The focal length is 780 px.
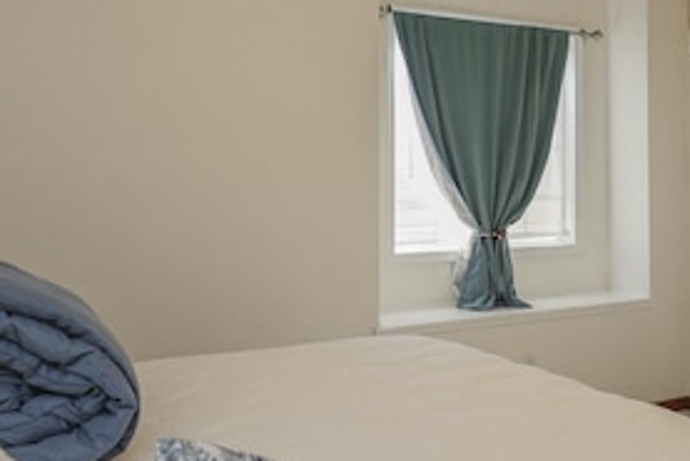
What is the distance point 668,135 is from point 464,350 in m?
2.53

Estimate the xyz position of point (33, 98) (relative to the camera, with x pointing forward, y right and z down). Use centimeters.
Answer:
(280, -110, -48)

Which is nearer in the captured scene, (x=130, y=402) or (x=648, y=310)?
(x=130, y=402)

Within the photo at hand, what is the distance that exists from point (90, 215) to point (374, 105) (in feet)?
4.21

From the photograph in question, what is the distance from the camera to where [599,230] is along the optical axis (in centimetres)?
457

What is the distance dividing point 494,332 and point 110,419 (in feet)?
8.62

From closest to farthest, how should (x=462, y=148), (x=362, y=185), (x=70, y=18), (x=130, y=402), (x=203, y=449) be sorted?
1. (x=203, y=449)
2. (x=130, y=402)
3. (x=70, y=18)
4. (x=362, y=185)
5. (x=462, y=148)

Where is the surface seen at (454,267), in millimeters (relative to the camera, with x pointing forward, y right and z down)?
(4134, 586, 189)

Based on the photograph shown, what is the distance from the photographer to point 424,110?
3.95 metres

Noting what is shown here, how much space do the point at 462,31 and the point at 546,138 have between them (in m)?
0.77

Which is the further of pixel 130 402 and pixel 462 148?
pixel 462 148

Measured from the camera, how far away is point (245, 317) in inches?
126

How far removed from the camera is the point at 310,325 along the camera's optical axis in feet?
10.9

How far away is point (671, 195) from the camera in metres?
4.30

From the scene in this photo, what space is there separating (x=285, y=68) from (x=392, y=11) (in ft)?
2.94

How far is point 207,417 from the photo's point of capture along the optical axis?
5.83 ft

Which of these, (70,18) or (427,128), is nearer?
(70,18)

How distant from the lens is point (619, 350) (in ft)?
13.7

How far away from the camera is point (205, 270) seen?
3.11m

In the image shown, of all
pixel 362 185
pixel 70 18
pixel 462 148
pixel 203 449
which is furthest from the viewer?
pixel 462 148

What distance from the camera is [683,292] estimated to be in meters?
4.37

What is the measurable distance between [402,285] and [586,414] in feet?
7.45

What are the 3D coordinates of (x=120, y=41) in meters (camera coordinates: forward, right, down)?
(2.91, -0.83, -0.71)
